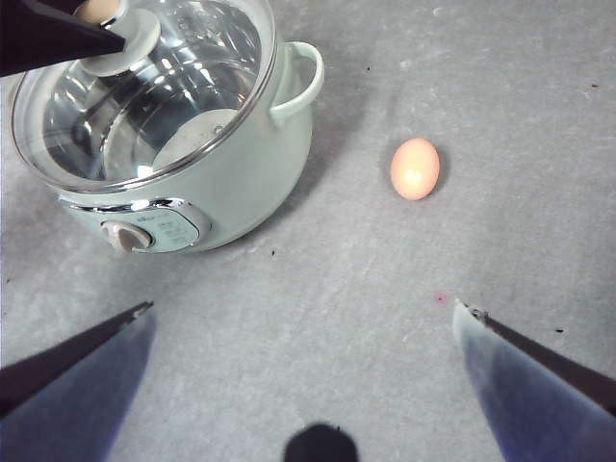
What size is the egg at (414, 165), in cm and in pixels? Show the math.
Actual size ≈ 5.5 cm
Edge pixels: (414, 139), (414, 199)
Size in pixels = 199 - 139 = 60 px
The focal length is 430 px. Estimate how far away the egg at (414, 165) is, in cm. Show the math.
Depth = focal length * actual size / size in pixels = 430 * 5.5 / 60 = 39.4 cm
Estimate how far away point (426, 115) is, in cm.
44.0
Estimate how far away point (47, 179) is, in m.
0.339
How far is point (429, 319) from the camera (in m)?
0.356
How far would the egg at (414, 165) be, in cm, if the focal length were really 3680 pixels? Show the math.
Depth = focal length * actual size / size in pixels = 3680 * 5.5 / 60 = 337.3 cm
